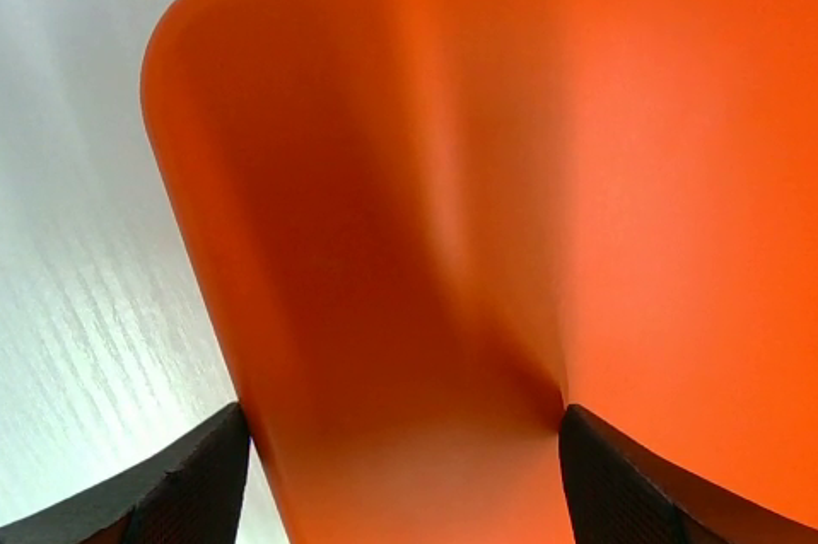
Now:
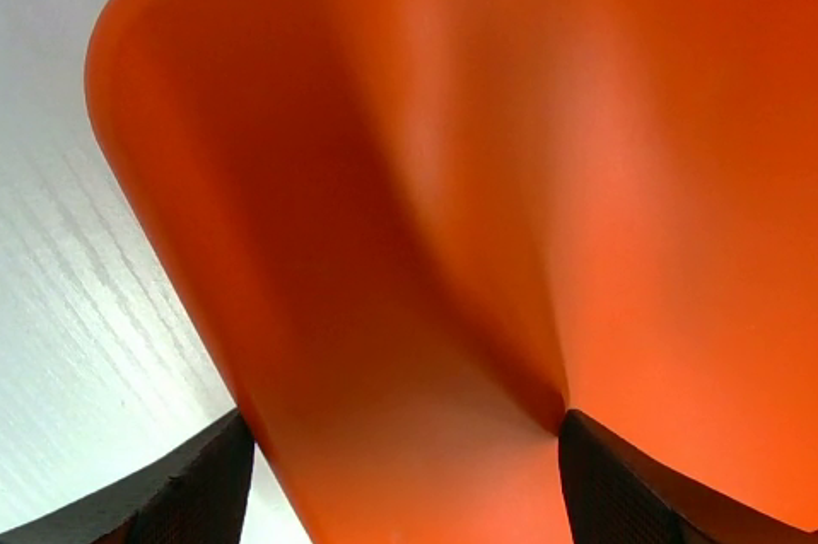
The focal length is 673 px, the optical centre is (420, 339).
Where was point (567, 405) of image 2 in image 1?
on the gripper
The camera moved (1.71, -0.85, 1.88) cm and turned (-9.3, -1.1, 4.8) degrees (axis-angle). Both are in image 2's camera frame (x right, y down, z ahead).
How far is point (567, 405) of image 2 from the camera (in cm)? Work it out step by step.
Match in image 1: it moves with the camera, so can't triangulate
Depth ≈ 14.6 cm
